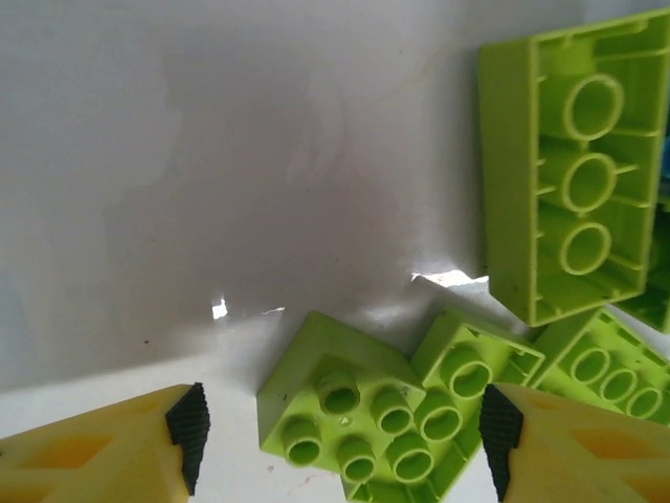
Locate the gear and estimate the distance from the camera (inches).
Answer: not in the image
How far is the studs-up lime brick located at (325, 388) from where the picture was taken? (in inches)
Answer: roughly 4 inches
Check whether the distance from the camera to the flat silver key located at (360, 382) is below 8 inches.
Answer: not found
